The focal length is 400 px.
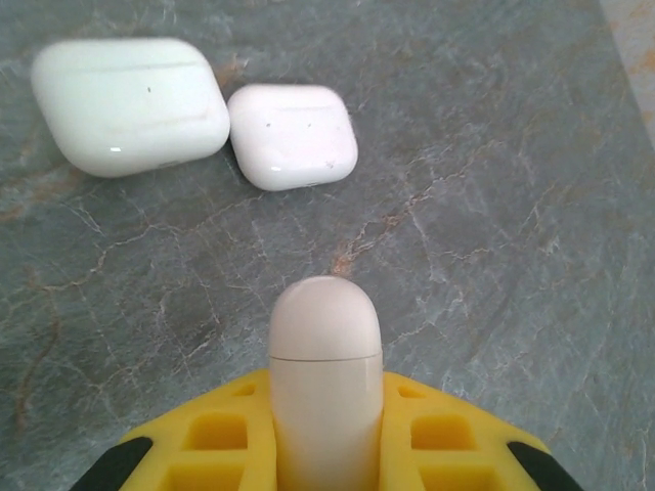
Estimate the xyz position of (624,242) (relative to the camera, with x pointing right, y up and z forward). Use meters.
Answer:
(0.296, 0.003, 0.390)

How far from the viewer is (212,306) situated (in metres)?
0.15

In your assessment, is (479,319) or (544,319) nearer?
(479,319)

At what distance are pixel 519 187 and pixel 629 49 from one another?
0.46 metres

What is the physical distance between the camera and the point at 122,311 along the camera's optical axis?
132mm

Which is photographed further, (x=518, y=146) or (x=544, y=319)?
(x=518, y=146)

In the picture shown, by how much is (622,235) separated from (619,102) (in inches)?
7.87

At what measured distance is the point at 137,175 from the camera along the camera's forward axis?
0.475 feet

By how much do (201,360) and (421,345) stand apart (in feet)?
0.37

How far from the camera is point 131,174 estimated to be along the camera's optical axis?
144 mm

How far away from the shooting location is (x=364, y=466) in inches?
2.61

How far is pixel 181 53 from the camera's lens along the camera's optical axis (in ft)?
0.47

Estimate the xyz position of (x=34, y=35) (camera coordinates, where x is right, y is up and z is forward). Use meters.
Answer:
(-0.098, 0.072, 0.136)

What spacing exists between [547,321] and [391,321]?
5.77 inches

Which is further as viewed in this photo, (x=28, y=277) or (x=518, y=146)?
(x=518, y=146)

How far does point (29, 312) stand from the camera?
0.12 m

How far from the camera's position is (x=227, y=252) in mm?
158

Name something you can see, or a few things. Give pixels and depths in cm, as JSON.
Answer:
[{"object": "closed white case", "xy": [324, 338], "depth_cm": 6.8}]
